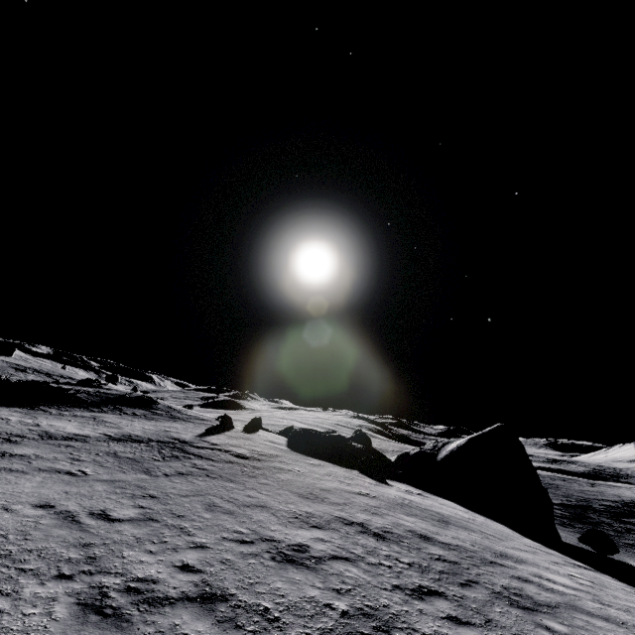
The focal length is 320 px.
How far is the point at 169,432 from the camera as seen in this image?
80.2 ft

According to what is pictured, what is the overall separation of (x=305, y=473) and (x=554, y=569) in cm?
1135

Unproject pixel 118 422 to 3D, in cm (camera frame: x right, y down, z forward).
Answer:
(-1603, 843, 2558)

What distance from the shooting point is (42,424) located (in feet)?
68.8

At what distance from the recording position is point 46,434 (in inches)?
722

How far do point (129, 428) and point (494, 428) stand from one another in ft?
94.3

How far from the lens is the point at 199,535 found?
8.67m

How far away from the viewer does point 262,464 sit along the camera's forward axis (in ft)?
60.7

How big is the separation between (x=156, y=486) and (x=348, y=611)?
8944 millimetres

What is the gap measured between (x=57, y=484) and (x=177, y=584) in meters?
7.52

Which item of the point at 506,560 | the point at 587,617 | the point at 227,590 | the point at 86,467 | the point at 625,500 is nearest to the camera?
the point at 227,590

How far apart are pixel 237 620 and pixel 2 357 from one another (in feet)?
235

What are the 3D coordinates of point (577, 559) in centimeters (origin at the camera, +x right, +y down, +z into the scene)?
(1118, 1037, 1362)

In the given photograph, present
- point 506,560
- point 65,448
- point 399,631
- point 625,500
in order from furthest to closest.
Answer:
point 625,500, point 65,448, point 506,560, point 399,631

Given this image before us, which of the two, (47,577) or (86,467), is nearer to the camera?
(47,577)

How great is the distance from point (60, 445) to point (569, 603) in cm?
2115

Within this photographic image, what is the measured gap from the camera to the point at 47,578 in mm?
5941

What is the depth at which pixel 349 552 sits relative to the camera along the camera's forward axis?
9.09m

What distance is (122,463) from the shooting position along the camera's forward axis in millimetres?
14578

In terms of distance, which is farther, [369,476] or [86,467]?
[369,476]

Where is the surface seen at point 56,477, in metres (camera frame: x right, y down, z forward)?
(-9.46, 5.80, 11.49)

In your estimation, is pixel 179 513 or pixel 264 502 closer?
pixel 179 513

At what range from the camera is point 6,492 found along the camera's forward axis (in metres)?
9.52
